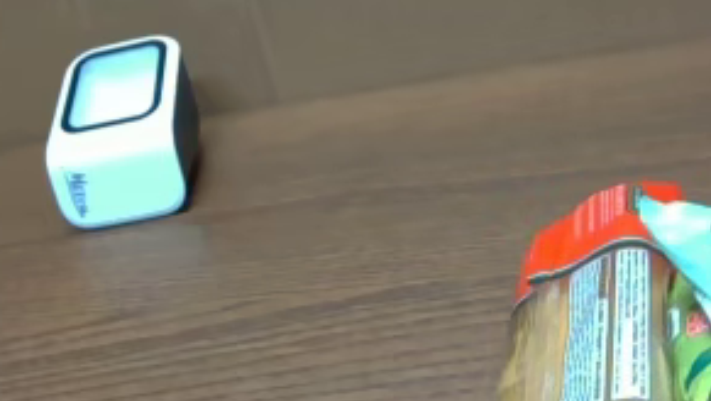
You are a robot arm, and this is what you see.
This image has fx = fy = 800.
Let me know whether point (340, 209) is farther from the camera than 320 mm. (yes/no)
yes
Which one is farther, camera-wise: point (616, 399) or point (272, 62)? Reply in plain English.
I'd go with point (272, 62).
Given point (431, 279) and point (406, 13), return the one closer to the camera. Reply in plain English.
It's point (431, 279).
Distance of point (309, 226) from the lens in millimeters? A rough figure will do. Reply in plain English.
It's 486 mm away.
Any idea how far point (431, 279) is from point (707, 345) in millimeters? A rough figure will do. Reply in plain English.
About 171 mm.
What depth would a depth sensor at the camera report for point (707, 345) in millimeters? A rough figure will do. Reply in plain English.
263 mm from the camera.
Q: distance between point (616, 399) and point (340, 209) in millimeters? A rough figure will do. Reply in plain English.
Straight line: 266 mm.
